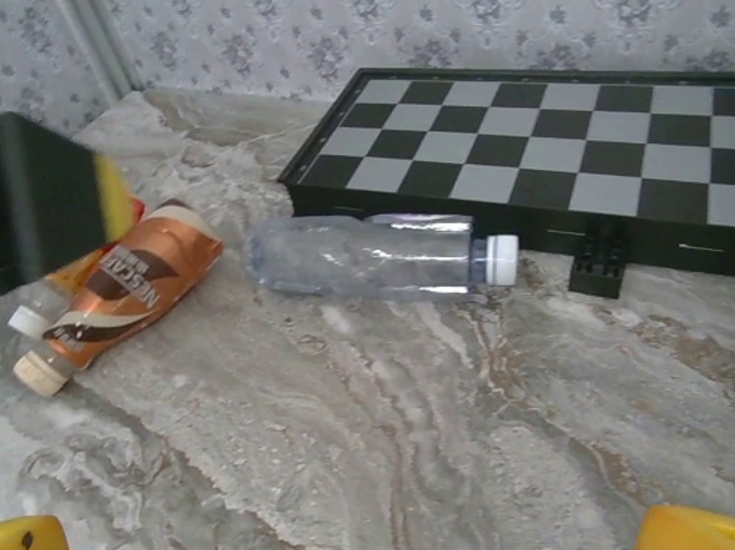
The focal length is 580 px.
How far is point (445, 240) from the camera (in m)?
0.36
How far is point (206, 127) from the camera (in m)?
0.62
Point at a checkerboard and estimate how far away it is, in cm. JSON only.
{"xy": [675, 151], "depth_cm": 38.9}
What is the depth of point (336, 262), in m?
0.38
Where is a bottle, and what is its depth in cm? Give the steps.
Position in the image: (405, 257)
Edges: (244, 257), (516, 257)
Size in pixels = 516 - 244 = 272 px
True size ≈ 17.9 cm
Depth = focal length × true size / size in pixels = 580 × 17.9 / 272 = 38.2 cm
